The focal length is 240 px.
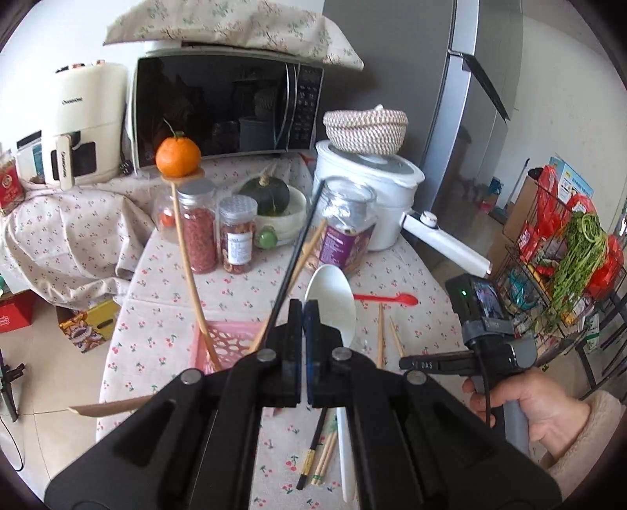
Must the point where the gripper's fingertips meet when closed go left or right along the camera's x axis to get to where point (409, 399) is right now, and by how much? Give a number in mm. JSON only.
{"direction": "right", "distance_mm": 32}

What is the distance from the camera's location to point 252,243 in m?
0.37

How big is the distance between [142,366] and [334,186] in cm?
37.4

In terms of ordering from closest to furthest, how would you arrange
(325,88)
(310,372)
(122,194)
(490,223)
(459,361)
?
(310,372), (459,361), (122,194), (325,88), (490,223)

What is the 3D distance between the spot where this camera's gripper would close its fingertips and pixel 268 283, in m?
0.27

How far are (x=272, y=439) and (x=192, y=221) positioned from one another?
11.78 inches

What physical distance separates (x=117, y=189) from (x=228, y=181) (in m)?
0.28

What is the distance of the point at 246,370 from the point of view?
0.07m

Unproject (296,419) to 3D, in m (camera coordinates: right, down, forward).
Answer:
(-0.007, 0.196, 0.222)

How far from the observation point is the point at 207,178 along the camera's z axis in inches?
21.45

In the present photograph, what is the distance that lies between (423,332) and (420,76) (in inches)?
23.80

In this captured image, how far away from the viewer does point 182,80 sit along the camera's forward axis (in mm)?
346

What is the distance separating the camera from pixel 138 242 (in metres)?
0.47

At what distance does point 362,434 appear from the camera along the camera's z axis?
44 millimetres

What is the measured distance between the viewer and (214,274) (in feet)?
1.25

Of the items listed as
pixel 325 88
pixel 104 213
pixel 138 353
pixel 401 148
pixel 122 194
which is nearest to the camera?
pixel 138 353

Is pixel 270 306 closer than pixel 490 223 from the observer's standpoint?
Yes

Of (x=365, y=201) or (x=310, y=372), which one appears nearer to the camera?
(x=310, y=372)

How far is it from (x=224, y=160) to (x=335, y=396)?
1.924 feet

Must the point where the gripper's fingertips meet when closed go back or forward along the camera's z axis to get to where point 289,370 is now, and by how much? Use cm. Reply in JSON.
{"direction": "back", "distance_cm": 5.7}

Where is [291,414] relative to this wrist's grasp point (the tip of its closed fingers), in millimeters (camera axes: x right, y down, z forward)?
(-12, 157, 96)

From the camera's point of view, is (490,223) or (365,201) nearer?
(365,201)

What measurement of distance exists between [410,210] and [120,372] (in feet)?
1.86

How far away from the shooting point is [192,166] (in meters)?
0.37

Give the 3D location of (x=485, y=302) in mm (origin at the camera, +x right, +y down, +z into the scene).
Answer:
(177, 55, 179)

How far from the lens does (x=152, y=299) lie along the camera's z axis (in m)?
0.31

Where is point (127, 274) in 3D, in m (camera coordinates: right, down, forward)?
(-0.442, 0.070, 0.486)
